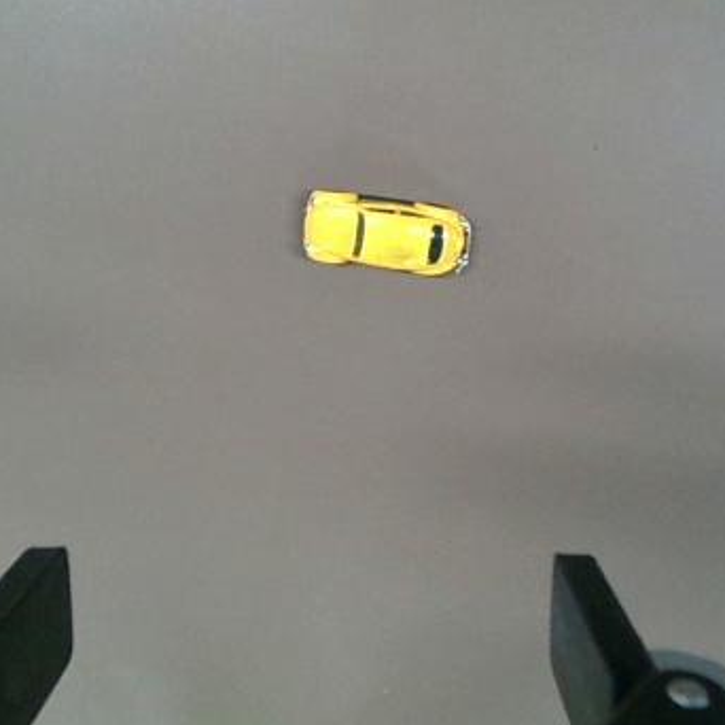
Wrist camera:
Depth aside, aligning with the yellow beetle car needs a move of 4.5 cm right and 3.9 cm up.
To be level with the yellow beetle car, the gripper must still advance 36.7 cm.
